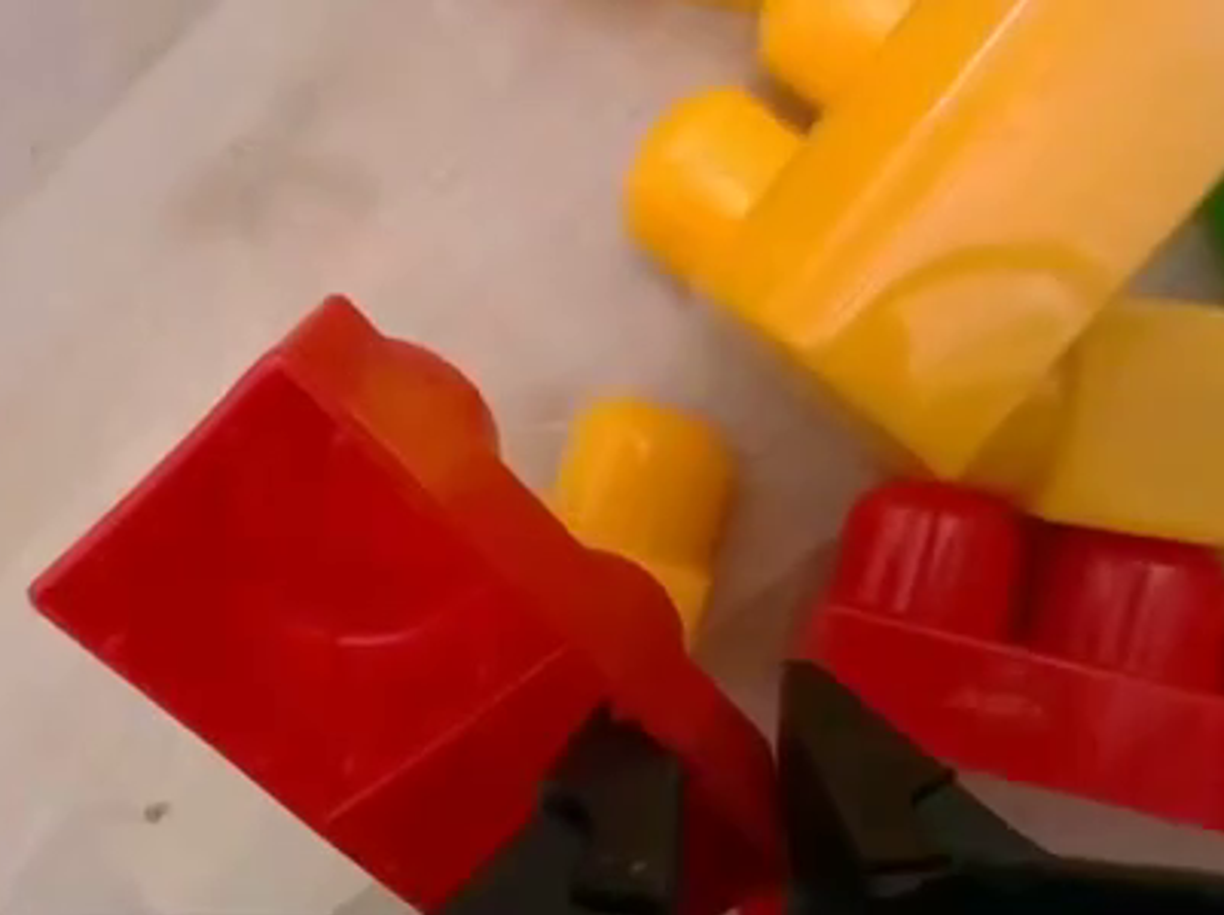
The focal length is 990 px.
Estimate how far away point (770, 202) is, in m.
0.12
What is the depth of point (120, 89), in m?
0.17
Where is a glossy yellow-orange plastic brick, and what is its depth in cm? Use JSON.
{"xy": [923, 233], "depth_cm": 10.3}
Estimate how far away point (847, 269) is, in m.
0.11
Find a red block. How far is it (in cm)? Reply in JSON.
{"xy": [334, 590], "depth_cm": 8.0}
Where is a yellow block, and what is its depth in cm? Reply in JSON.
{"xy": [1216, 431], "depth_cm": 12.9}
